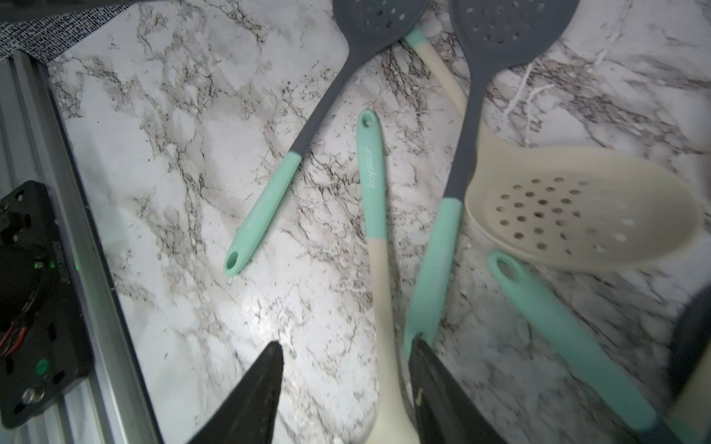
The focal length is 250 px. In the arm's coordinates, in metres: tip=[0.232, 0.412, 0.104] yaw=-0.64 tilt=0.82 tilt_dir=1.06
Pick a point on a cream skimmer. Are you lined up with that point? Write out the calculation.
Cream skimmer: at (379, 269)
Where the gripper would land, going straight down: (364, 335)
Error right in the image ≈ 0.013 m
Error up in the image ≈ 0.043 m
Image right, in the arm's axes = (cos(yaw), sin(yaw)) = (cos(-0.64), sin(-0.64)) = (0.802, -0.597)
Image up, in the arm's axes = (-sin(yaw), cos(yaw)) = (0.597, 0.802)
Move = error right × image right + error up × image up = 0.013 × (0.802, -0.597) + 0.043 × (0.597, 0.802) = (0.036, 0.027) m
New position = tip + move = (0.232, 0.412) + (0.036, 0.027) = (0.268, 0.439) m
Length of the move = √(0.036² + 0.027²) = 0.045 m
Lined up (within 0.02 m)? 0.045 ≥ 0.02, so no
